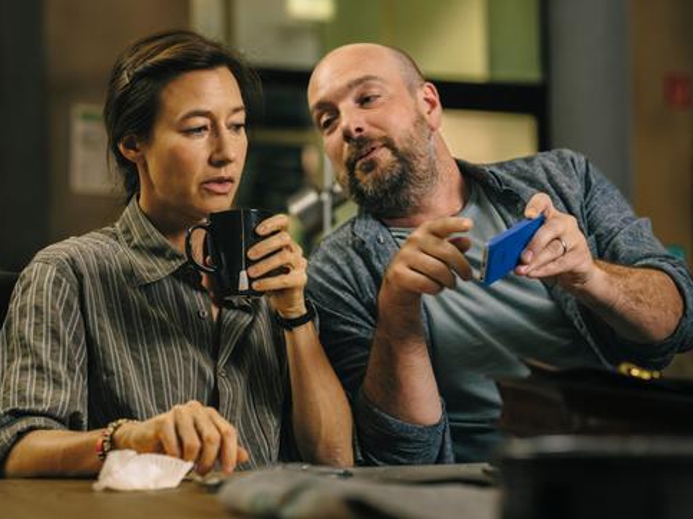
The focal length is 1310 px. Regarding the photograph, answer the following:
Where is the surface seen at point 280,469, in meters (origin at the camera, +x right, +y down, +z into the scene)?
(-0.05, 0.15, 0.93)

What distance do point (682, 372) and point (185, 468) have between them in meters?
3.39

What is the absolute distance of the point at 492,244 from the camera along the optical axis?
1.34m

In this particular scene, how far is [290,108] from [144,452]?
362cm

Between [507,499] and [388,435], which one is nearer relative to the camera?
[507,499]

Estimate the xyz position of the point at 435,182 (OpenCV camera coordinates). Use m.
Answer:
(0.15, -0.13, 2.17)

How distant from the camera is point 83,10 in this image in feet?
13.6

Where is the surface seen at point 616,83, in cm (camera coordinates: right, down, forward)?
(108, -71, 527)

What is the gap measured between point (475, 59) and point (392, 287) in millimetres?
3778

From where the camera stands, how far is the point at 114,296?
1560mm

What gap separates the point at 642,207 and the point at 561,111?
20.8 inches

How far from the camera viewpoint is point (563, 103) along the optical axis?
5303mm

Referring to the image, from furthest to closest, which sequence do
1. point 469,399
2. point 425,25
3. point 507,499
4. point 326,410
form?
point 425,25 → point 469,399 → point 326,410 → point 507,499

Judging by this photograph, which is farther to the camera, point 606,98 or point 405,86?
point 606,98

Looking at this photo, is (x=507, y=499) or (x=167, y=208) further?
(x=167, y=208)

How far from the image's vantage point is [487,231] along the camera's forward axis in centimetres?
213

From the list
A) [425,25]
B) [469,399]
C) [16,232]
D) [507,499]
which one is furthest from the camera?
[425,25]

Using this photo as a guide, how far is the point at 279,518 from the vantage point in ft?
2.52

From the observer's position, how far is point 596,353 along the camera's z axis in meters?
2.03

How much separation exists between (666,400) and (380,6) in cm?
428

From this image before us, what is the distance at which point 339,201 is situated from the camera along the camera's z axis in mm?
2334

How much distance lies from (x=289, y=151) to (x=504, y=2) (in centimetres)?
127

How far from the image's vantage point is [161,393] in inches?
60.5
